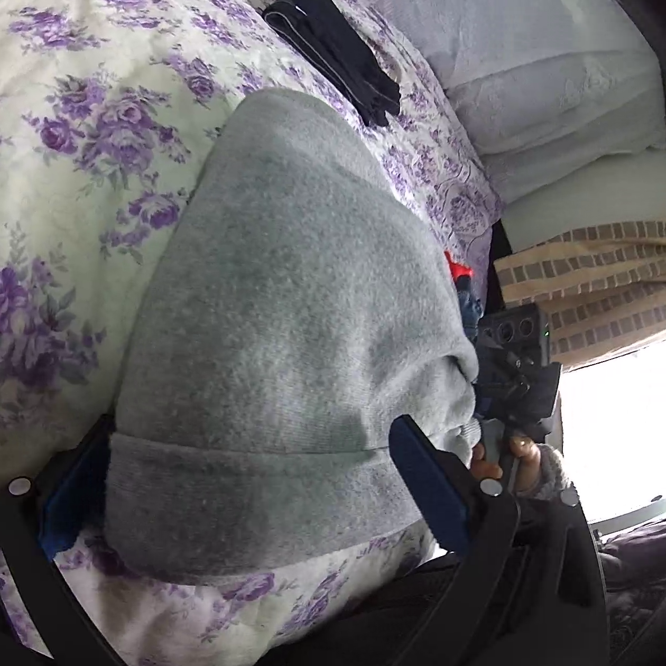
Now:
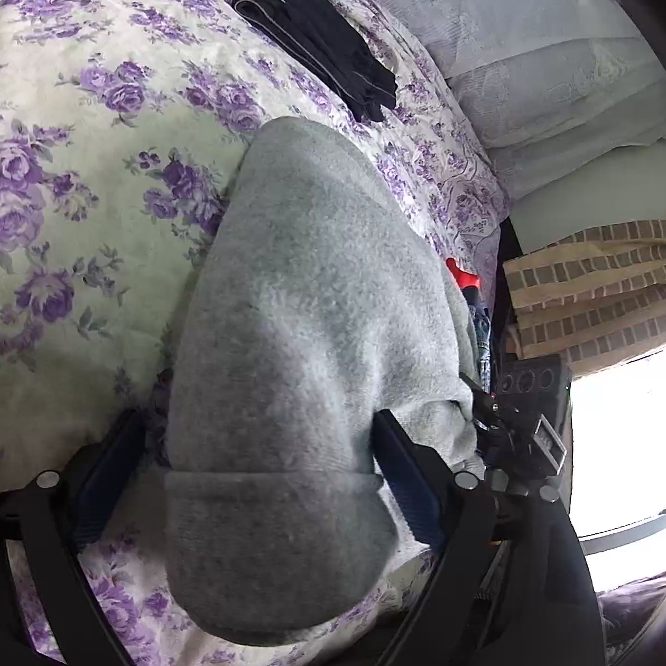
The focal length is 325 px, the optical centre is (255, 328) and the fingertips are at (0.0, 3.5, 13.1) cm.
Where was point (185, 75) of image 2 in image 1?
[239, 75]
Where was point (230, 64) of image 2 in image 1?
[270, 70]
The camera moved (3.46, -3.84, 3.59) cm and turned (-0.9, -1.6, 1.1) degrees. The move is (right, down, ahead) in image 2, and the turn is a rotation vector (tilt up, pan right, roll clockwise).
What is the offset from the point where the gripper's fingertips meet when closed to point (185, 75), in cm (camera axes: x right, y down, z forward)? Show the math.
In image 1: (239, 75)
Lens distortion: too large to triangulate
Estimated depth ≈ 15.6 cm
Right of the camera ≈ -4.4 cm
Down from the camera ≈ -16.0 cm
Offset = (right, down, depth) - fingertips = (-4.4, -16.0, 15.6) - (0.0, 3.5, 13.1) = (-4.4, -19.5, 2.5) cm
Between the fingers? no
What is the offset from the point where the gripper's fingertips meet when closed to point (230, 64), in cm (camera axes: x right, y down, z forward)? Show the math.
In image 1: (270, 70)
Lens distortion: too large to triangulate
Estimated depth ≈ 19.0 cm
Right of the camera ≈ -1.9 cm
Down from the camera ≈ -20.5 cm
Offset = (right, down, depth) - fingertips = (-1.9, -20.5, 19.0) - (0.0, 3.5, 13.1) = (-1.9, -24.0, 5.9) cm
Between the fingers? no
